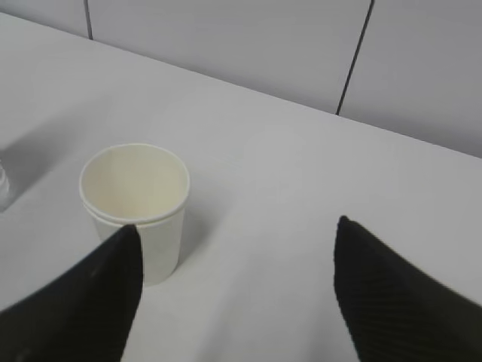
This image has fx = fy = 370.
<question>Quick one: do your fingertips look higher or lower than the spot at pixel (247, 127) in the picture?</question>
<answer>lower</answer>
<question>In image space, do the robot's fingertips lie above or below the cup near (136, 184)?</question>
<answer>below</answer>
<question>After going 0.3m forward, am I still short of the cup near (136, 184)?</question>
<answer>no</answer>
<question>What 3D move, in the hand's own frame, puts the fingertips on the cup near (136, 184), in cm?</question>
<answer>left 7.5cm; down 5.6cm; forward 15.4cm</answer>
